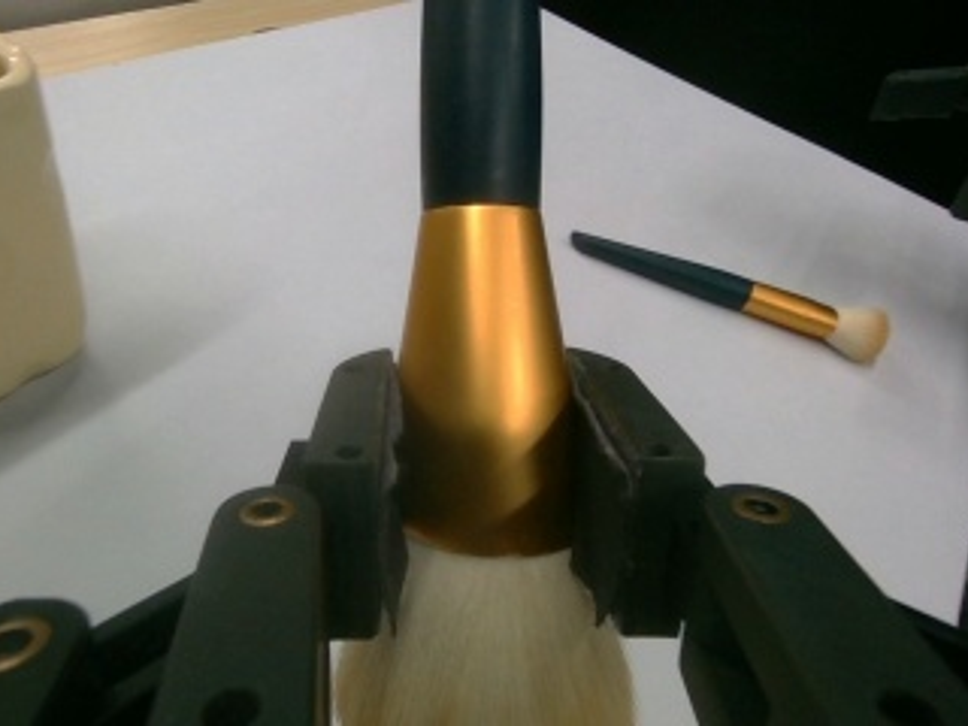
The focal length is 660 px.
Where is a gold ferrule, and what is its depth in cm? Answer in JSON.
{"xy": [482, 373], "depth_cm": 7.7}
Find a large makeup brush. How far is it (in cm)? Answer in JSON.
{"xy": [497, 654], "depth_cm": 7.7}
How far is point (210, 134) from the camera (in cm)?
36.2
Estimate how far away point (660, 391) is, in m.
0.301
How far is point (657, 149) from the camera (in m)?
0.469
